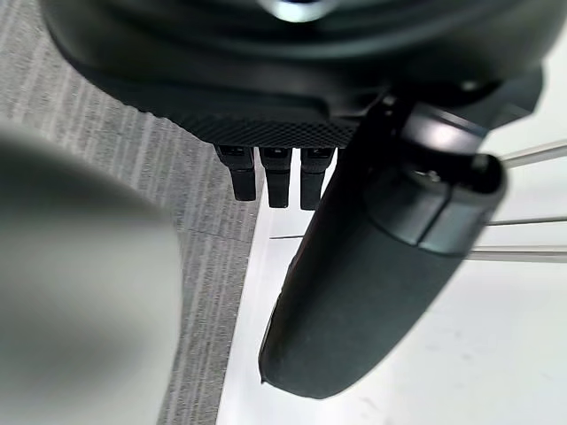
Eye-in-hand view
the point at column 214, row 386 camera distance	624 millimetres
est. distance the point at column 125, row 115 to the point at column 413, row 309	683 millimetres
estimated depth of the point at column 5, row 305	61 millimetres
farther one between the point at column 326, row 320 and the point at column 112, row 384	the point at column 112, row 384
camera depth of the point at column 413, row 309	60 millimetres
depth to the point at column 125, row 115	562 millimetres
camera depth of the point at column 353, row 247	55 millimetres
